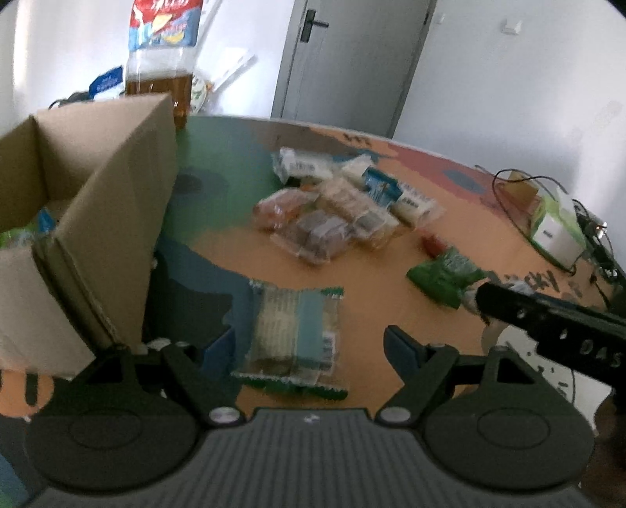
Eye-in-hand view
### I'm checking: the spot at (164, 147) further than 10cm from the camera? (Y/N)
Y

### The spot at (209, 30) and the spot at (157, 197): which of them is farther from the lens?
spot at (209, 30)

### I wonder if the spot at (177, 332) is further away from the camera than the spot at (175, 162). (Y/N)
N

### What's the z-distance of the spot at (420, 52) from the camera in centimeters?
145.7

